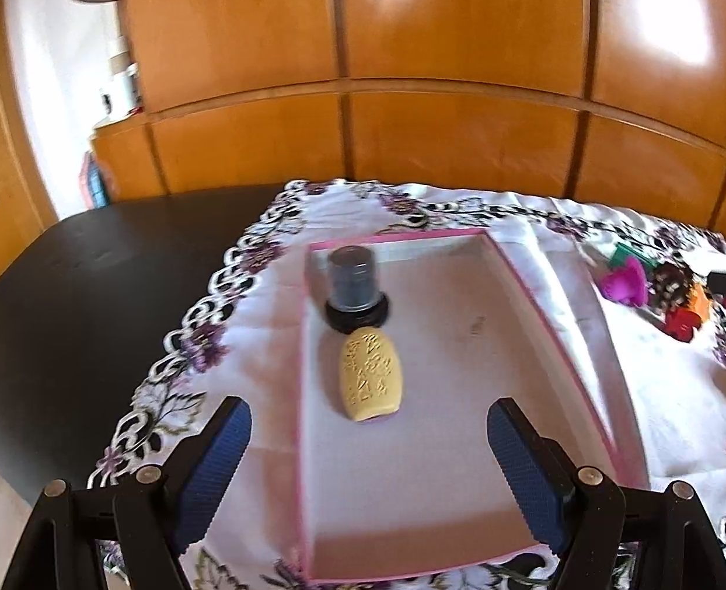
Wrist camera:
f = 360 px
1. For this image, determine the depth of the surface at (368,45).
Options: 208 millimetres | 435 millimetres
435 millimetres
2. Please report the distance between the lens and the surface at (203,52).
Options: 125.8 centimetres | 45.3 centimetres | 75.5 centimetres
45.3 centimetres
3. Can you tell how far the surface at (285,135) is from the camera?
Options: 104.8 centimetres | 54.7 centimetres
54.7 centimetres
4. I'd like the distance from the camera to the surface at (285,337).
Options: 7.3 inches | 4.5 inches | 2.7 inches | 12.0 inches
12.0 inches
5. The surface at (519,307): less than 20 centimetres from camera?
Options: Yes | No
No
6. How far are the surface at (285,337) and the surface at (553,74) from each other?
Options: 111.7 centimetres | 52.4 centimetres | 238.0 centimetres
52.4 centimetres
